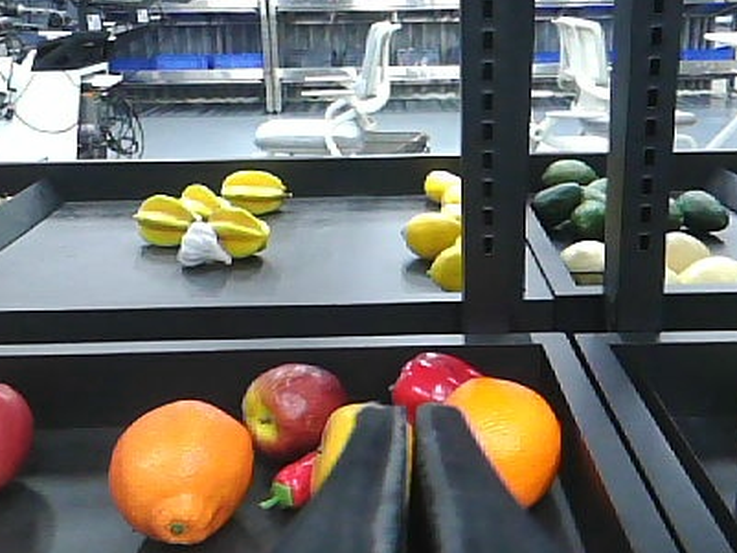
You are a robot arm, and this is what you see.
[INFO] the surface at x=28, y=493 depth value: 70 cm.
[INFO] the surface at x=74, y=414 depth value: 79 cm.
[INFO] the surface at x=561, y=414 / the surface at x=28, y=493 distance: 40 cm.
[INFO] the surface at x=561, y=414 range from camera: 68 cm.
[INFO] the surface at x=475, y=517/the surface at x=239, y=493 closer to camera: The surface at x=475, y=517.
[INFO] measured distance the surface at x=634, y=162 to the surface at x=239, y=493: 40 cm.
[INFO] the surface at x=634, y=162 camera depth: 74 cm.
